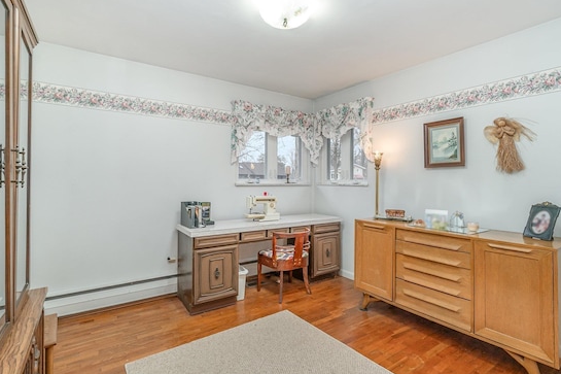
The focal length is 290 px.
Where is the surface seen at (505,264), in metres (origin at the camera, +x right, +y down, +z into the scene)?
(1.58, 0.54, 2.05)

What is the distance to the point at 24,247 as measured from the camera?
162cm

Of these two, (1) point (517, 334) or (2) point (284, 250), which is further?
(2) point (284, 250)

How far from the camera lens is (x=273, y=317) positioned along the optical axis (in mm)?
2820

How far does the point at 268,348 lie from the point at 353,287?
1.60m

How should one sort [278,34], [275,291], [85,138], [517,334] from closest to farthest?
[517,334], [278,34], [85,138], [275,291]

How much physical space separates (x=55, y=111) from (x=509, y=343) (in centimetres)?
415

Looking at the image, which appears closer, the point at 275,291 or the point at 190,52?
the point at 190,52

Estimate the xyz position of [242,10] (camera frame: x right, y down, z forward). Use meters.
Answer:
(-0.28, -1.29, 2.09)

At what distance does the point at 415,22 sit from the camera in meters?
2.21

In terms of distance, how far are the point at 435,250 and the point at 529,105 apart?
4.60 feet

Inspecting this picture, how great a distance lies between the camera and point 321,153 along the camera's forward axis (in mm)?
4360

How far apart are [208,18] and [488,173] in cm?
271

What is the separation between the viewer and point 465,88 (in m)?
2.70

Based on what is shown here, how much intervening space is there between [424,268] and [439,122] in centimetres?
144

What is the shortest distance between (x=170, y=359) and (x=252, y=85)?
308 centimetres

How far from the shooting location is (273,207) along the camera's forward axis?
3.62 metres

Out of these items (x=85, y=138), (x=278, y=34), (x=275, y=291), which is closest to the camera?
(x=278, y=34)

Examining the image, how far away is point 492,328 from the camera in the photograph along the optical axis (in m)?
2.12

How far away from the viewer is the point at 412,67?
10.3 ft

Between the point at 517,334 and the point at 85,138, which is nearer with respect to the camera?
the point at 517,334

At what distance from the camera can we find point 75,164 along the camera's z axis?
2838 millimetres

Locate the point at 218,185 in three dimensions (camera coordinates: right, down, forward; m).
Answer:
(-0.77, -0.02, 3.66)
